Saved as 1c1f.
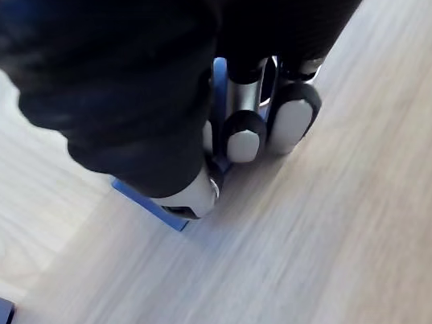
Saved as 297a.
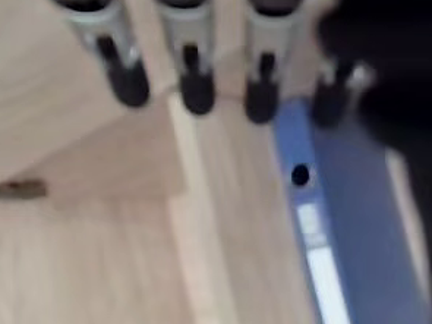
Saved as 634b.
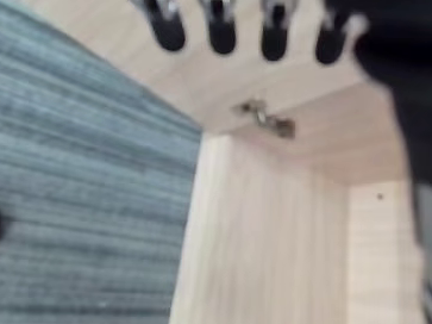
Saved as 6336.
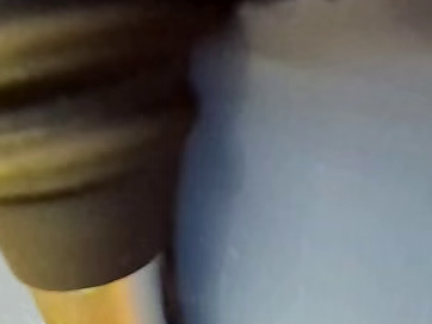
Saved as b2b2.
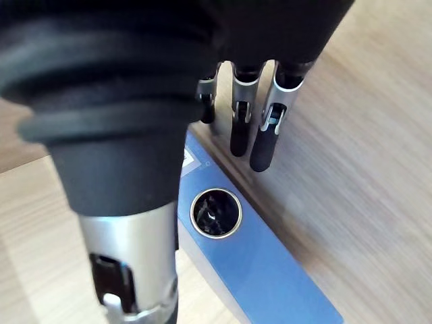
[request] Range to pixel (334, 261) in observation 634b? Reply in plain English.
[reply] Pixel (334, 261) in observation 634b sits about 72 cm away.
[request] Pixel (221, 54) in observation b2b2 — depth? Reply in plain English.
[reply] That's 7 cm.
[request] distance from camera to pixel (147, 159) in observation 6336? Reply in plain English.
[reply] The camera is 8 cm from pixel (147, 159) in observation 6336.
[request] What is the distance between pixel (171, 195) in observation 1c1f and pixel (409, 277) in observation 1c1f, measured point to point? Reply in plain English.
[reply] That's roughly 8 cm.
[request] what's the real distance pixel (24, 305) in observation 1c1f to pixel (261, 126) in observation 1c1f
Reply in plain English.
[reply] It's about 40 cm.
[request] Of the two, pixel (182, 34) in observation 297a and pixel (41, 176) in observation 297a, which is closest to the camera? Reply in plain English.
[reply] Pixel (182, 34) in observation 297a sits closer.
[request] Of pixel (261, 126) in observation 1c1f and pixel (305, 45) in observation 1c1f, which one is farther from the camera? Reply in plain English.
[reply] Probably pixel (261, 126) in observation 1c1f.
